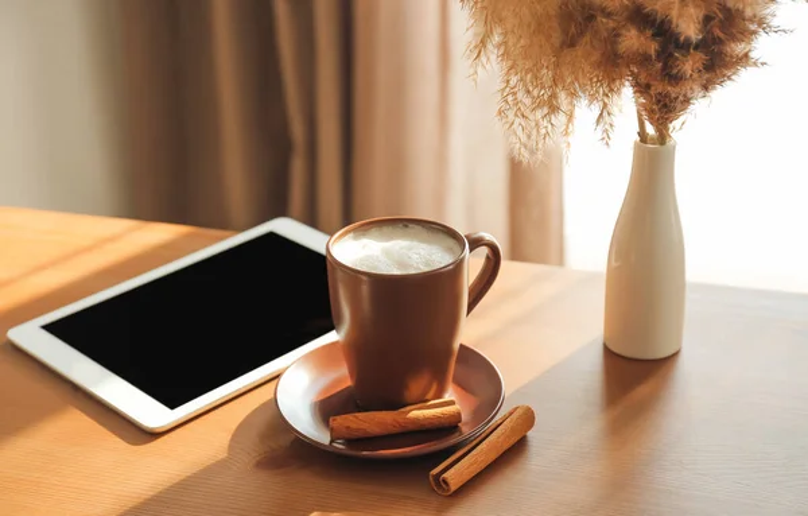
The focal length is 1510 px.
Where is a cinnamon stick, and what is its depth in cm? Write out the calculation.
Location: (396, 421)
Edge pixels: (329, 429), (461, 412)
Span in the image = sqrt((461 - 329)^2 + (429 - 412)^2) = 133 px
Physical span: about 8.1 cm
Distance = focal length * physical span / span in the image = 1510 * 8.1 / 133 = 92.0 cm
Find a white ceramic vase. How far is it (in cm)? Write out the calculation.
Location: (647, 263)
Edge pixels: (641, 357), (655, 147)
Span in the image = sqrt((655 - 641)^2 + (357 - 147)^2) = 210 px
Physical span: about 13.7 cm
Distance = focal length * physical span / span in the image = 1510 * 13.7 / 210 = 98.5 cm
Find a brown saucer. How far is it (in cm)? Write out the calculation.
Location: (334, 398)
Edge pixels: (275, 400), (501, 406)
Span in the image = sqrt((501 - 275)^2 + (406 - 400)^2) = 226 px
Physical span: about 14.4 cm
Distance = focal length * physical span / span in the image = 1510 * 14.4 / 226 = 96.2 cm
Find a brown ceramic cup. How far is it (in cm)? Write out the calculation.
Location: (406, 318)
Edge pixels: (357, 402), (458, 232)
Span in the image = sqrt((458 - 357)^2 + (402 - 232)^2) = 198 px
Physical span: about 11.9 cm
Distance = focal length * physical span / span in the image = 1510 * 11.9 / 198 = 90.8 cm
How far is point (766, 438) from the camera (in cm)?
92.4
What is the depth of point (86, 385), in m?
0.990
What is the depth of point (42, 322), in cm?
106.8
